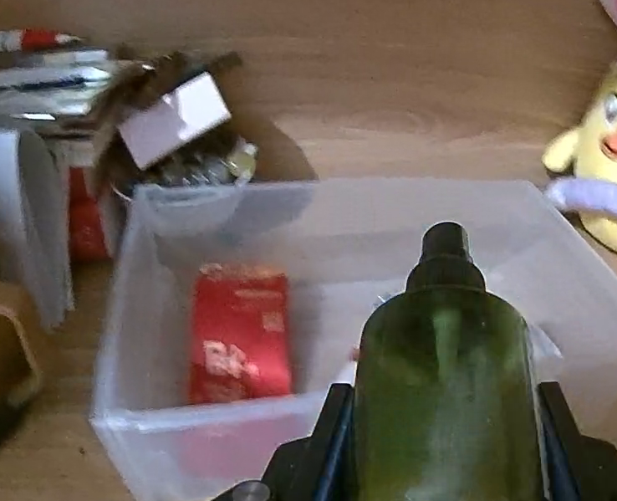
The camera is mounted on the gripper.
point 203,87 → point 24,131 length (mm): 128
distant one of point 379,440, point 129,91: point 129,91
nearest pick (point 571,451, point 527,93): point 571,451
